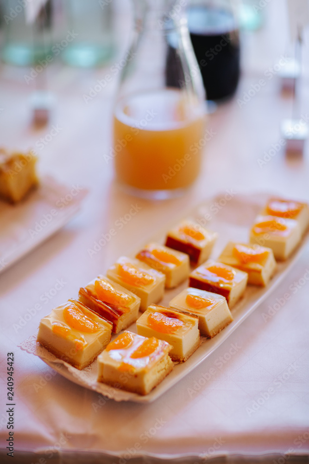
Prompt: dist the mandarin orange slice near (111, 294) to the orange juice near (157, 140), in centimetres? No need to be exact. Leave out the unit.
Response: 15

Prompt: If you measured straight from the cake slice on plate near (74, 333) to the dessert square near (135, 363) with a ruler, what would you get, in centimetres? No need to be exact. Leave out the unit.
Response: 5

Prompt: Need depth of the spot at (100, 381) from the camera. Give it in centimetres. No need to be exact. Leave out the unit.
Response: 46

